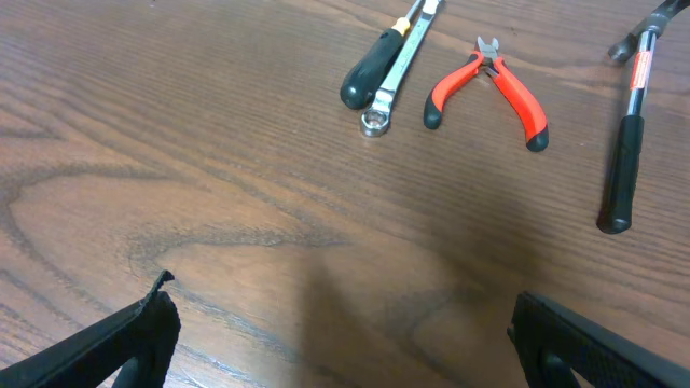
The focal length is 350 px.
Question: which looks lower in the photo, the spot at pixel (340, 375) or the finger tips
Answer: In the photo, the spot at pixel (340, 375) appears lower than the finger tips.

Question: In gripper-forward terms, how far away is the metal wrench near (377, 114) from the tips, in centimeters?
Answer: About 16.0 cm, forward only.

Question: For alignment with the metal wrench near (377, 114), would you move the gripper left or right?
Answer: It's right for the metal wrench near (377, 114).

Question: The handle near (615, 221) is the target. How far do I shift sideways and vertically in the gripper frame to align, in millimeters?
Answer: Shift 156 mm to the right and 26 mm down.

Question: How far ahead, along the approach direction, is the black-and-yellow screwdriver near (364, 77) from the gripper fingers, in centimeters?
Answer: It's 17.5 cm.

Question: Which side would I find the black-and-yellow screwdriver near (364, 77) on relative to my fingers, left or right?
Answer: Right.

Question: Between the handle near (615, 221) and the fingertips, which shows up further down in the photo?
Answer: In the photo, the fingertips appear further down.

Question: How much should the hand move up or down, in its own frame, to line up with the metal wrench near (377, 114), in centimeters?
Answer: It's 2.2 cm up.

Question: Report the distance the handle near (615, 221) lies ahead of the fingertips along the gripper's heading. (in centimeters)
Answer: About 10.3 cm along the axis.

